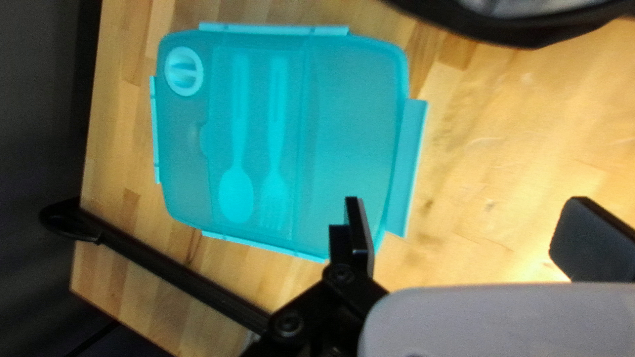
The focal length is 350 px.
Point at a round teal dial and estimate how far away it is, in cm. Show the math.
Location: (184, 70)
Endpoints: (183, 47), (183, 96)
Size in pixels = 96 - 47 = 49 px
Actual size ≈ 3.9 cm
Depth = focal length · actual size / size in pixels = 350 · 3.9 / 49 = 27.9 cm
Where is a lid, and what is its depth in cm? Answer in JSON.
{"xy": [344, 119], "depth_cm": 26.0}
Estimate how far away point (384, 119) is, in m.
0.25
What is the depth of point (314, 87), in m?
0.26
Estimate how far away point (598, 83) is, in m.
0.28
